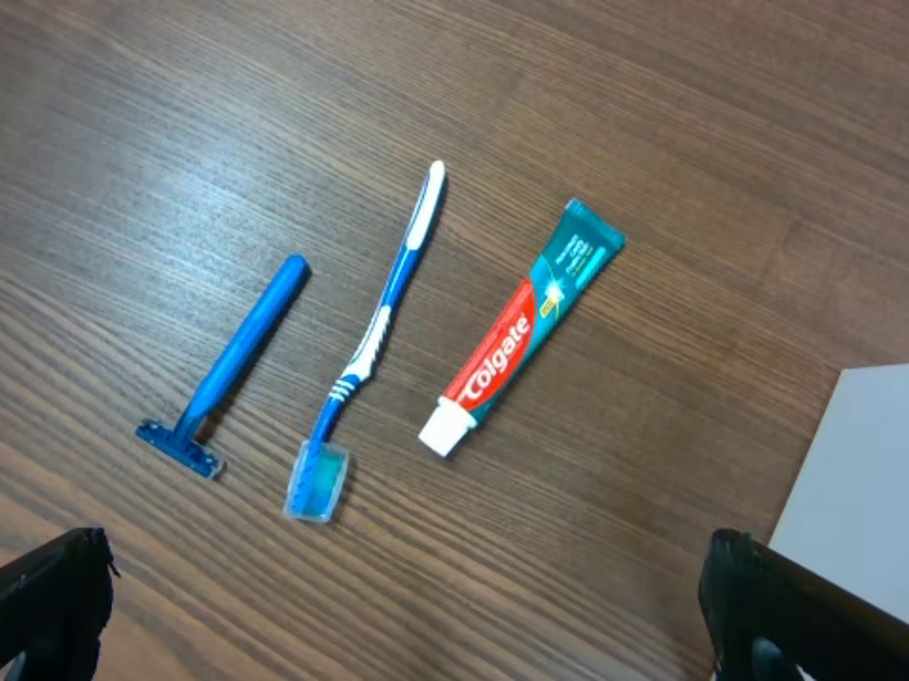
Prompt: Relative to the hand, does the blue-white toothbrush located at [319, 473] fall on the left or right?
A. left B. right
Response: A

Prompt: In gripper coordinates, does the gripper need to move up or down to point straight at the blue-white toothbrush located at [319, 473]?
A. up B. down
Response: B

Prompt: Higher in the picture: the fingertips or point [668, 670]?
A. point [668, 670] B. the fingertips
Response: B

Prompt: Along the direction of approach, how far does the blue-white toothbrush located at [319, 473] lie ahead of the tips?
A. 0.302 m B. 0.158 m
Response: B

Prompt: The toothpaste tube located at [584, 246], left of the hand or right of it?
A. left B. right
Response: B

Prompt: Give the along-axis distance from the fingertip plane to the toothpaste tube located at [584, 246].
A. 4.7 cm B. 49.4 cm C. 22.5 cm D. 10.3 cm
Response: C

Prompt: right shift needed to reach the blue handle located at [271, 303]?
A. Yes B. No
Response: B

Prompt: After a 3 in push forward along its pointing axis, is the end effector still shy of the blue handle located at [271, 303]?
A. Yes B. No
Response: A

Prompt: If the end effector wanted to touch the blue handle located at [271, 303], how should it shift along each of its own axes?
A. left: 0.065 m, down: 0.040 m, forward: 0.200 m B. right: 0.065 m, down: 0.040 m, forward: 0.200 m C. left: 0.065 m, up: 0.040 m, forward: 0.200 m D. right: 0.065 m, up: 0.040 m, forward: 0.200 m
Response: A

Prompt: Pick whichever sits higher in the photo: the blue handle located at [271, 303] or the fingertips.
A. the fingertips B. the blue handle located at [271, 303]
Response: B

